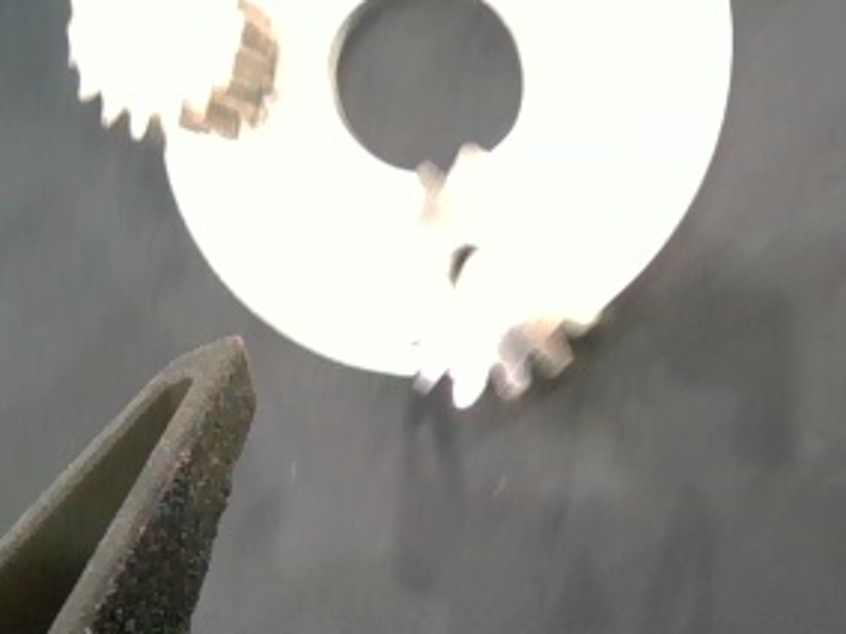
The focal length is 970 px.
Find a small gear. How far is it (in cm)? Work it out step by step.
Pixel: (174, 49)
Edge pixels: (69, 29), (268, 22)
Apparent size = sqrt((268 - 69)^2 + (29 - 22)^2) = 199 px
Actual size ≈ 4.4 cm
Depth = focal length * actual size / apparent size = 970 * 4.4 / 199 = 21.4 cm
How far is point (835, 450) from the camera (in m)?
0.226
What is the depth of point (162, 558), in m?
0.098
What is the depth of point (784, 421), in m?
0.227
